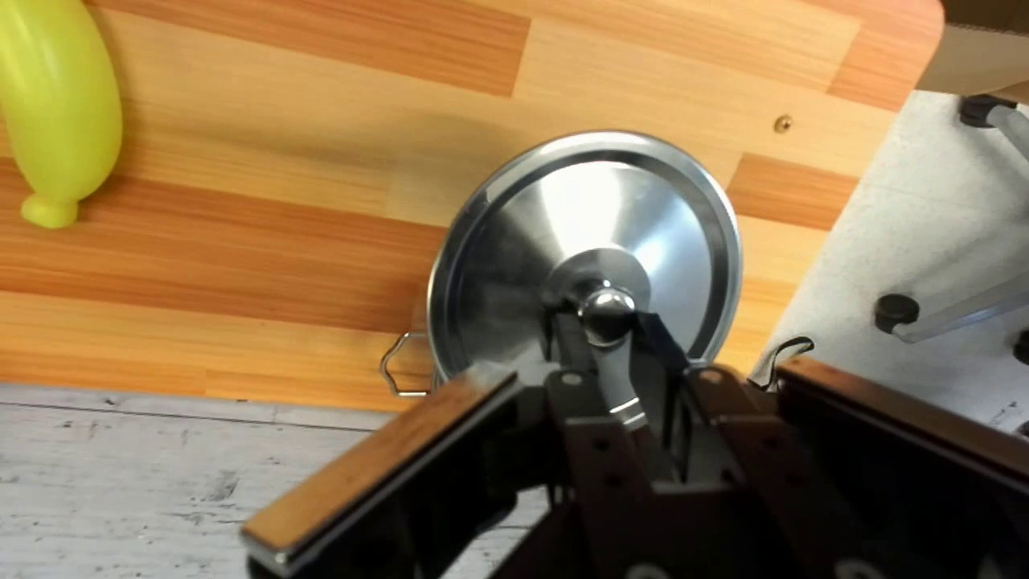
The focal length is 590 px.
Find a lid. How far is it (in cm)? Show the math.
Position in the image: (598, 222)
Opposite edges: (436, 260), (738, 240)
Span in pixels = sqrt((738 - 436)**2 + (260 - 240)**2) = 303 px
True span ~ 9.8 cm
Depth = focal length * true span / span in pixels = 590 * 9.8 / 303 = 19.1 cm
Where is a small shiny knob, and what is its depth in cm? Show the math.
Position in the image: (605, 308)
Opposite edges: (598, 289), (619, 342)
Span in pixels = sqrt((619 - 598)**2 + (342 - 289)**2) = 57 px
True span ~ 1.7 cm
Depth = focal length * true span / span in pixels = 590 * 1.7 / 57 = 17.6 cm
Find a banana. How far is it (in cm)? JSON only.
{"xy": [59, 83], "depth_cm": 18.8}
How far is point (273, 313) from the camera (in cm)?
27.0
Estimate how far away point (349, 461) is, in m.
0.10
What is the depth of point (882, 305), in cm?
117.3
